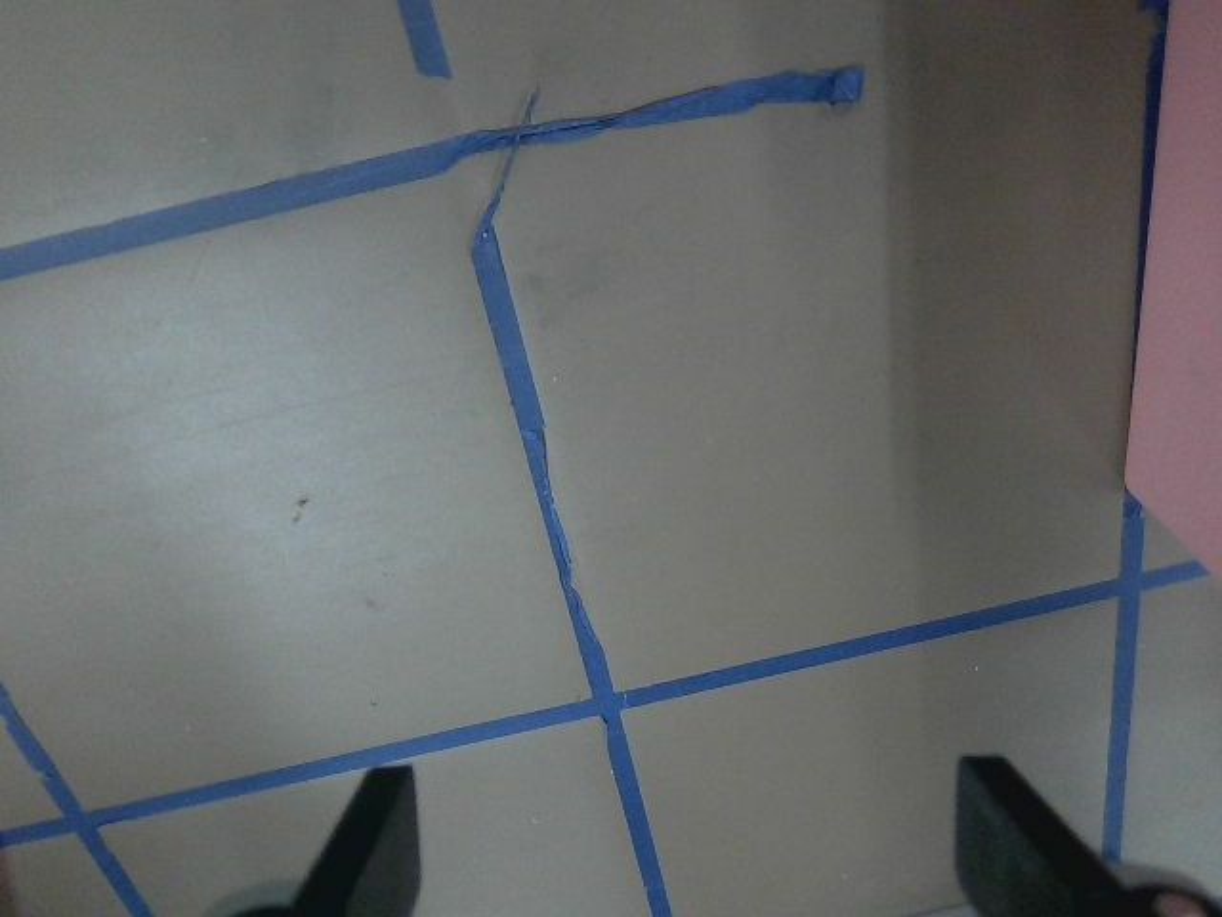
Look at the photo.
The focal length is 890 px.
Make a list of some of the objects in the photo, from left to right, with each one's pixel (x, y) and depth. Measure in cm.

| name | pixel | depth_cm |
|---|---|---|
| blue tape | [29, 746] | 37.5 |
| blue tape | [52, 828] | 39.4 |
| blue tape | [348, 180] | 29.0 |
| blue tape | [487, 262] | 30.5 |
| blue tape | [1125, 665] | 40.4 |
| blue tape | [1154, 71] | 29.6 |
| blue tape | [1161, 577] | 38.4 |
| pink box | [1175, 438] | 32.0 |

